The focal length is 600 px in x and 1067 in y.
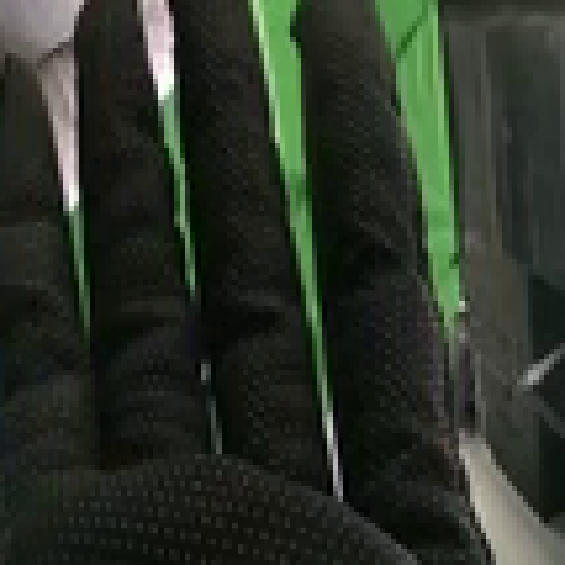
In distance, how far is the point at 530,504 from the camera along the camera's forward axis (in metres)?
2.97

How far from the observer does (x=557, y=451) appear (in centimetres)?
287.1

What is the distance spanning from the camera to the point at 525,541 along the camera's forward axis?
290.3 cm

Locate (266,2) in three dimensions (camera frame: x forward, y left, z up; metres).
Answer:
(1.375, 0.040, 0.365)

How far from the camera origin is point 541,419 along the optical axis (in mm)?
2805

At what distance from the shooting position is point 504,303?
2.79 metres

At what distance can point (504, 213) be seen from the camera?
261.9 centimetres

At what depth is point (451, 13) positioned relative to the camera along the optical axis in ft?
8.74

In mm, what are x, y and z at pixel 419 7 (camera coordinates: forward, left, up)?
(1462, -321, 370)

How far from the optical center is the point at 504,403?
116.39 inches

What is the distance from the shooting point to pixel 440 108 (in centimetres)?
151.6
